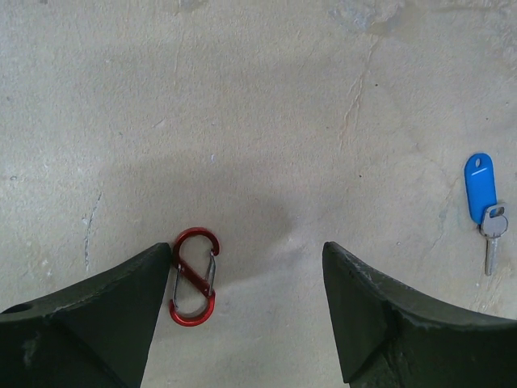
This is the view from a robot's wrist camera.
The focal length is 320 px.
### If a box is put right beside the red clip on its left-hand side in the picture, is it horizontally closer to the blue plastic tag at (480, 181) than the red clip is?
No.

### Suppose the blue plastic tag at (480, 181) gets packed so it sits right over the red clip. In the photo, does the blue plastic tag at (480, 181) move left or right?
Left.

